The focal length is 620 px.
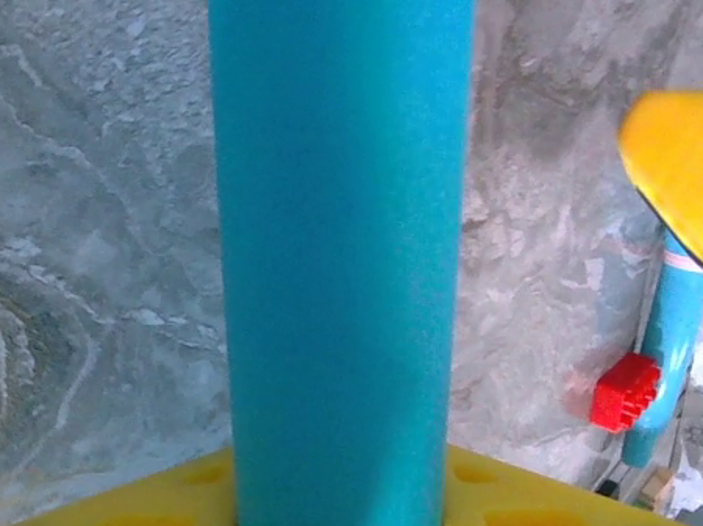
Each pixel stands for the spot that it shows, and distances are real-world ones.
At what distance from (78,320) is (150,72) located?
0.054 meters

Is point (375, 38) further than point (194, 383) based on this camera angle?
No

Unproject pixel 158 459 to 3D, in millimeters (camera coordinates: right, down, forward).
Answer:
(-48, 49, 152)

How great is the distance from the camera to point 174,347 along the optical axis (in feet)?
0.483

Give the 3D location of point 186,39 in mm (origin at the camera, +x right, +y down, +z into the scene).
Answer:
(-35, -48, 129)

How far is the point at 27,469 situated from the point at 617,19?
0.305 meters

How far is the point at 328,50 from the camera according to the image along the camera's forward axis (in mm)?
41

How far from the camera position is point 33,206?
11.4 cm

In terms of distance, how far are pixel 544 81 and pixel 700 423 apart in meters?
0.545

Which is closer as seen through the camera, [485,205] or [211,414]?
[211,414]

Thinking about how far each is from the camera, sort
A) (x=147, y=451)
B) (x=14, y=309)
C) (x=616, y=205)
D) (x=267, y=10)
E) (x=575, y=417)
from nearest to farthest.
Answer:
(x=267, y=10) < (x=14, y=309) < (x=147, y=451) < (x=616, y=205) < (x=575, y=417)

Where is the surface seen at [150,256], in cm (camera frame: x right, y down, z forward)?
(-4.5, -0.1, 13.6)

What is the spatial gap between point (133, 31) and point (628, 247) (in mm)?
354

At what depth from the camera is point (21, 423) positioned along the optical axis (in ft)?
0.403

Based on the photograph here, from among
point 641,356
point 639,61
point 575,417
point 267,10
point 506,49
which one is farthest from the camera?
point 641,356

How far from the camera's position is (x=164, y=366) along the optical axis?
0.146 metres

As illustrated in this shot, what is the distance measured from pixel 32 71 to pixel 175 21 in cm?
3.2

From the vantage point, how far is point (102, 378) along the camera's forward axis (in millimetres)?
134

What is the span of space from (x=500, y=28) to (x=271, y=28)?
0.653 feet

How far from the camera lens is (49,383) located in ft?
0.410

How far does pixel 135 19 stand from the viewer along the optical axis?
11.9cm

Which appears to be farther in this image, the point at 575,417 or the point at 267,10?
the point at 575,417

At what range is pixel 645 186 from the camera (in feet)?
0.594
